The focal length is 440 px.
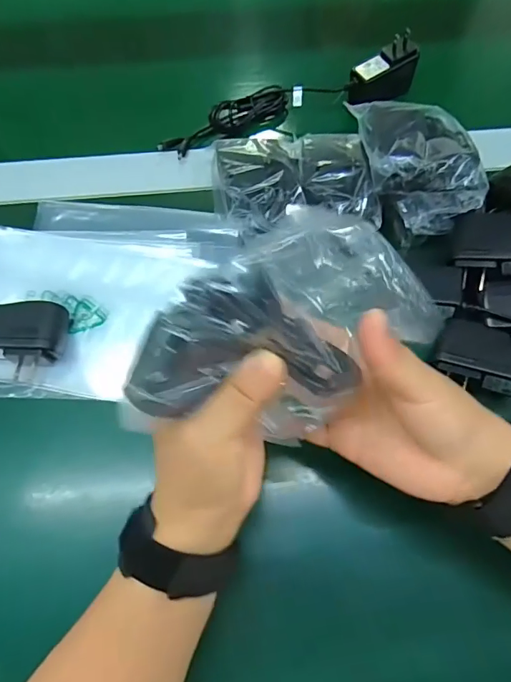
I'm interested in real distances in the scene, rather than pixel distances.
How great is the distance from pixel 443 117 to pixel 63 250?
35.1 cm

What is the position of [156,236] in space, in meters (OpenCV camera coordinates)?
(-0.090, -0.095, 0.404)

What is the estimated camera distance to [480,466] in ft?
0.739

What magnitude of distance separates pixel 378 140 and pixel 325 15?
3.846 ft

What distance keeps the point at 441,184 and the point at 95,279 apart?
29.1cm

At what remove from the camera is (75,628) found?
0.240m

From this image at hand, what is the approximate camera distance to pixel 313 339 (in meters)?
0.201

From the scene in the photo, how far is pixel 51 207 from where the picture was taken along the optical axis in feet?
1.362

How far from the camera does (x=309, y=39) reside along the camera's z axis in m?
1.313

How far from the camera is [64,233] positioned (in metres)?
0.407

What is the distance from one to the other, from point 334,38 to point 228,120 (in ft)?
3.587

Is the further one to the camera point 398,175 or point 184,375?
point 398,175

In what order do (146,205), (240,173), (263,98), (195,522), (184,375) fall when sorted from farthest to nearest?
(263,98) → (146,205) → (240,173) → (195,522) → (184,375)

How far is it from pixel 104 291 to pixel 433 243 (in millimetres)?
284

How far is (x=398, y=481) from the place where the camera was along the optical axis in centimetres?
24.9

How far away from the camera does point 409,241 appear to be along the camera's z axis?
1.276ft

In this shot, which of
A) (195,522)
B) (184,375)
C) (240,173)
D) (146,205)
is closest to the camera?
(184,375)

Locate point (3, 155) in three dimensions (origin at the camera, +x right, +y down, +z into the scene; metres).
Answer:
(-0.577, -0.426, 1.019)

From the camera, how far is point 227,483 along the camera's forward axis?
0.216m

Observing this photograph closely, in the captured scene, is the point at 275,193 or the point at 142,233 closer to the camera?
the point at 275,193

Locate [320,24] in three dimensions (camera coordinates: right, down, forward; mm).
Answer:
(187, -911, 1281)

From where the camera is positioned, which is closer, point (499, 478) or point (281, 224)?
point (499, 478)
